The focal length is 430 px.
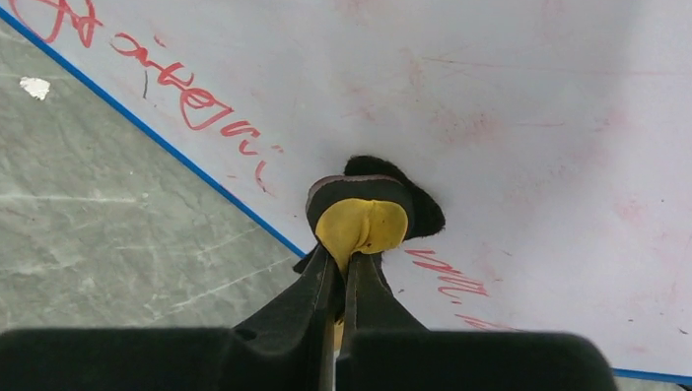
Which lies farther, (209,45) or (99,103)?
(99,103)

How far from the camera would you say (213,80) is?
0.158m

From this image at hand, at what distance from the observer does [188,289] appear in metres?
0.220

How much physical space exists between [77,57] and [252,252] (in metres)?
0.113

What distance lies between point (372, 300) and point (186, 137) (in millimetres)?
126

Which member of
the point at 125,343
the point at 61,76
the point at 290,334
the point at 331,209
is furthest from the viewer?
the point at 61,76

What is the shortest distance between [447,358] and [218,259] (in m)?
0.202

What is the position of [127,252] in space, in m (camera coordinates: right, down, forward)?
(-0.104, 0.027, 0.207)

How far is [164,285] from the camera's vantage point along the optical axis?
21.7cm

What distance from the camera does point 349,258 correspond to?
0.418 ft

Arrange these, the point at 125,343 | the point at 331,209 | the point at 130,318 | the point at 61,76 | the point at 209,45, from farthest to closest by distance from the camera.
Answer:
the point at 130,318
the point at 61,76
the point at 209,45
the point at 331,209
the point at 125,343

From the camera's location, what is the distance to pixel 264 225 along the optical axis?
20.9cm

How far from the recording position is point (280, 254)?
22.6 centimetres

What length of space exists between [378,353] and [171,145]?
7.10 inches

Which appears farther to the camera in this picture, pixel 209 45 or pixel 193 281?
pixel 193 281

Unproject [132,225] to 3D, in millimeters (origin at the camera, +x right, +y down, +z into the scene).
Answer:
(-100, 14, 203)

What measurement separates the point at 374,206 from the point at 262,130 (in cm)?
6.4

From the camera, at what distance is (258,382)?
43 millimetres

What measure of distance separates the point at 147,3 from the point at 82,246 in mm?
120

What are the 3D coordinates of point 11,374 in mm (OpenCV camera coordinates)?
(-25, 13, 32)

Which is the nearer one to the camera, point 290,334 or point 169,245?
point 290,334

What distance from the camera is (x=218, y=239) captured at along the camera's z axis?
0.215 m

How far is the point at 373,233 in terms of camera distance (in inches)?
5.06
